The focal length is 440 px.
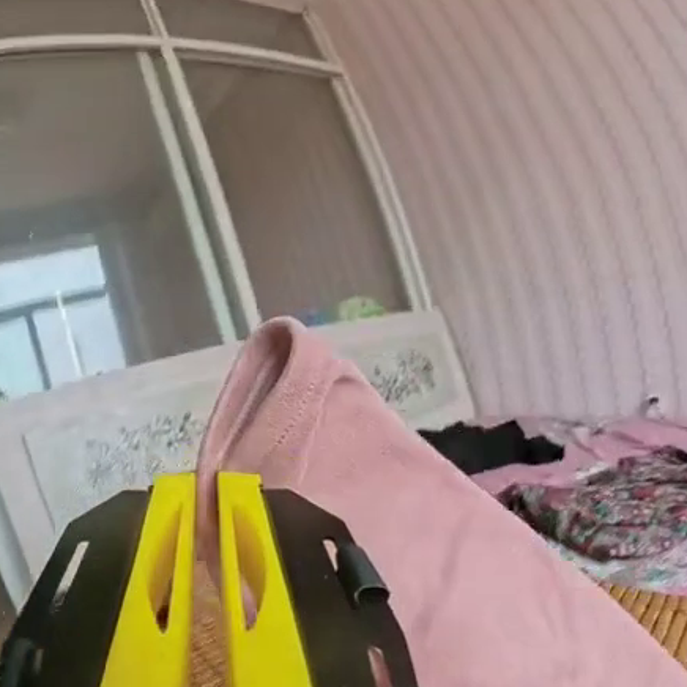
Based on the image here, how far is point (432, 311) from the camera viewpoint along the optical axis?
203.9cm

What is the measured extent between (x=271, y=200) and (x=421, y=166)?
0.697 metres

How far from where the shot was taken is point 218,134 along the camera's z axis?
1.920 m

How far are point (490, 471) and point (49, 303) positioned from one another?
4.924ft

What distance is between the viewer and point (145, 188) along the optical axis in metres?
1.579

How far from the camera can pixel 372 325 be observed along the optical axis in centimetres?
177.1

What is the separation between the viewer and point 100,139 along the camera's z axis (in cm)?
153.4

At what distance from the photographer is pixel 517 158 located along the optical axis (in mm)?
1728

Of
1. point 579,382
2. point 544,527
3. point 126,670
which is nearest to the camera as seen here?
point 126,670

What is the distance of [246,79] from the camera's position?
2.036 metres

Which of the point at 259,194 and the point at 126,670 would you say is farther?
the point at 259,194

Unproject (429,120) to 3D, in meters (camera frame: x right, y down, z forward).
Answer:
(0.430, -1.009, 1.970)

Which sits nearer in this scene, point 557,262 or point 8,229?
point 8,229

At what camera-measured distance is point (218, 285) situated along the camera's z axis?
1551mm

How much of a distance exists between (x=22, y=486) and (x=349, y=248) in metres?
1.715

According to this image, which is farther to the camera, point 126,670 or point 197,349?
point 197,349

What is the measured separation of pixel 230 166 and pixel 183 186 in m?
0.394

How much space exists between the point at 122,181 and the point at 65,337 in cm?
67.1

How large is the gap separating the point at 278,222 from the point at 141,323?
0.840 metres

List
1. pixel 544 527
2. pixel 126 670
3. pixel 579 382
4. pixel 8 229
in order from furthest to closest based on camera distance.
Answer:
pixel 579 382
pixel 8 229
pixel 544 527
pixel 126 670

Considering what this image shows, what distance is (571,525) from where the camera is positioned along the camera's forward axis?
2.528 ft

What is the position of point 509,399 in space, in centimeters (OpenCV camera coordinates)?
(72.5, 20.4, 190.5)

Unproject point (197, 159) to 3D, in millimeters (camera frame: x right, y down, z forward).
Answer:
(-501, -720, 1598)
